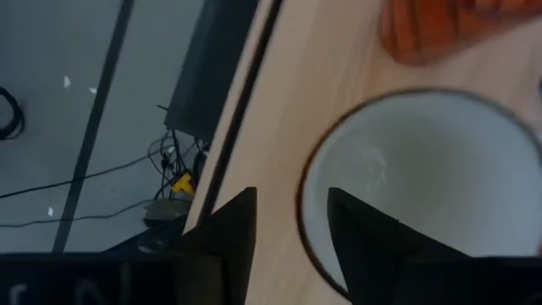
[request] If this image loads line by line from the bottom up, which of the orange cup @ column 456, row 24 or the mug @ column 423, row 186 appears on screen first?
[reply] The mug
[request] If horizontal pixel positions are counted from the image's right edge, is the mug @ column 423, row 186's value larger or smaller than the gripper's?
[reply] Smaller
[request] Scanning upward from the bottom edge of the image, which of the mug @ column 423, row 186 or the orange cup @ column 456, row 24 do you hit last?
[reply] The orange cup
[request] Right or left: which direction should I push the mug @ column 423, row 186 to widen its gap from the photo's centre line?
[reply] Right
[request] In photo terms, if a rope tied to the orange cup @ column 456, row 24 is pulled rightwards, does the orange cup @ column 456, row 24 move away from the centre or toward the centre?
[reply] Away from the centre
